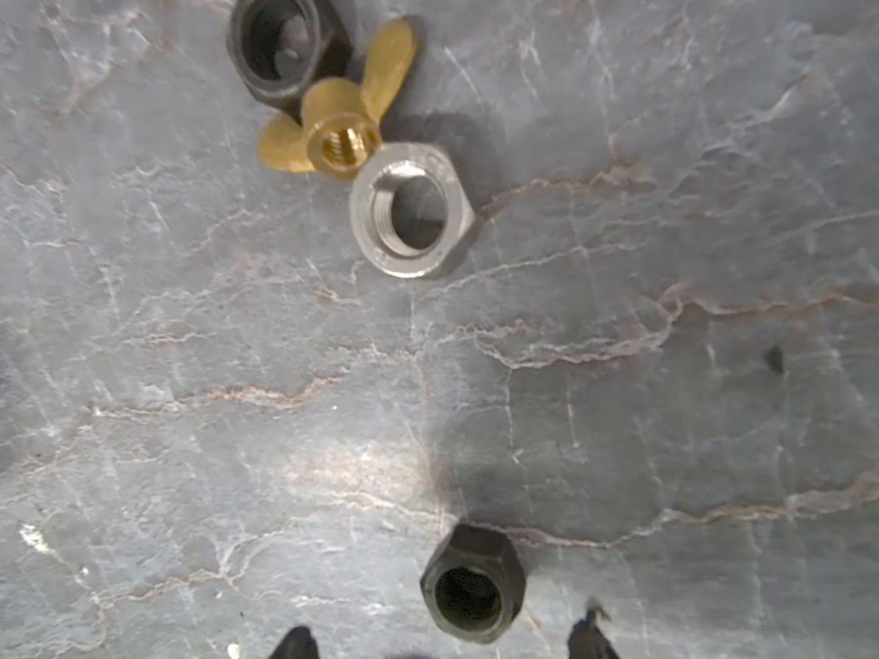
Which side of the small black hex nut located at (473, 584), left or right as the camera sees it, would you poke so that it slides farther from the brass wing nut located at (329, 143)?
A: right B: left
=> B
If the small black hex nut located at (473, 584) is handed over to where the brass wing nut located at (329, 143) sits, which way does it travel in the image, left or right?
A: right B: left
=> B
